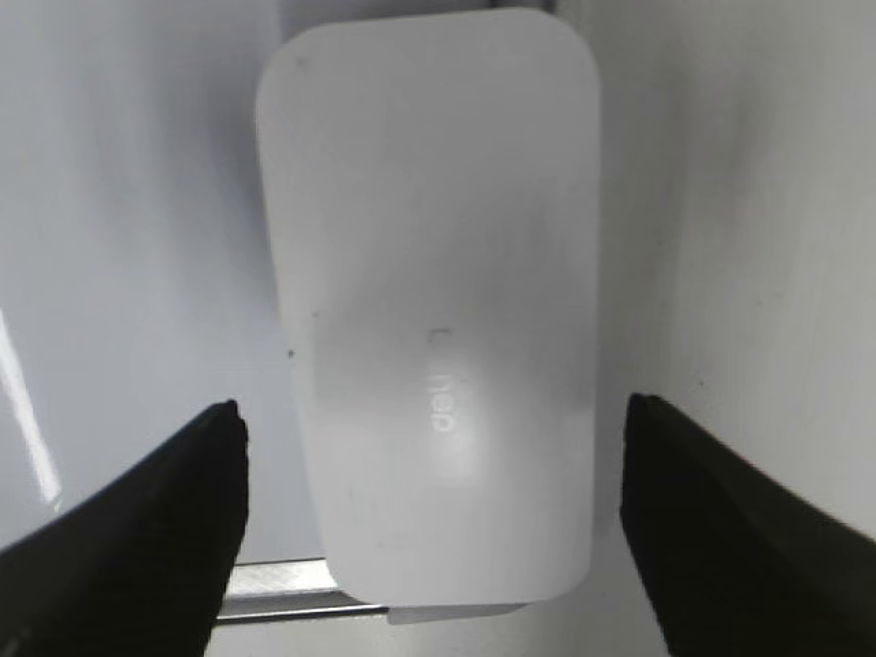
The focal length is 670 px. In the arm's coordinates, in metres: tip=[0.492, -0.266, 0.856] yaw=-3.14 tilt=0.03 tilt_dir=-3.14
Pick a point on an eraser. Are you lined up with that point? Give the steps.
Eraser: pixel (431, 274)
Going straight down, the gripper lands at: (429, 387)
Error right in the picture ≈ 0.000 m
Error up in the picture ≈ 0.024 m
Picture right, in the arm's axes = (cos(yaw), sin(yaw)) = (cos(-3.14), sin(-3.14)) = (-1.000, -0.002)
Picture up, in the arm's axes = (-sin(yaw), cos(yaw)) = (0.002, -1.000)
Move = error right × picture right + error up × picture up = 0.000 × (-1.000, -0.002) + 0.024 × (0.002, -1.000) = (0.000, -0.024) m
Target = tip + move = (0.492, -0.266) + (0.000, -0.024) = (0.492, -0.290) m
Distance to move = √(0.000² + (-0.024)²) = 0.024 m
Lined up (within 0.02 m)? 0.024 ≥ 0.02, so no
